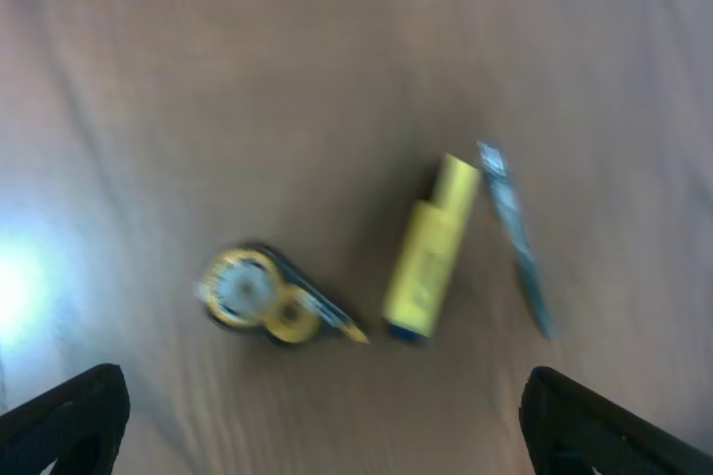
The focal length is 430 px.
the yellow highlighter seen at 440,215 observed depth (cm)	26.2
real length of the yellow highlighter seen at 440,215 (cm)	11.6
